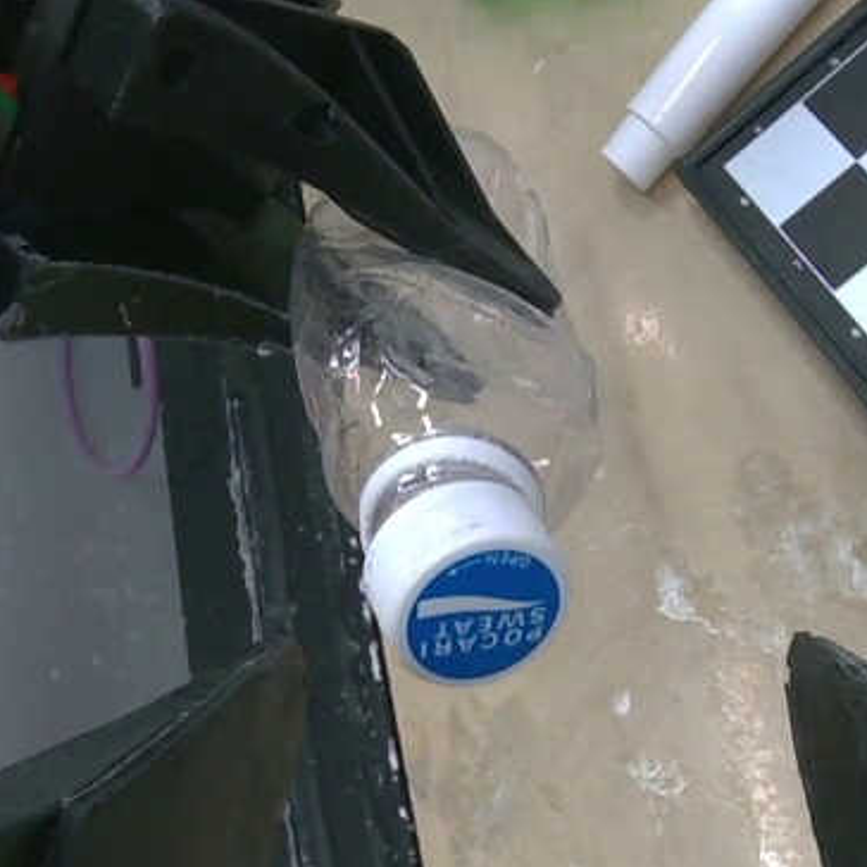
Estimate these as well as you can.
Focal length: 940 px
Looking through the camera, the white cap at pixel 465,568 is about 0.134 m away.
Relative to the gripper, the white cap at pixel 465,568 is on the left.
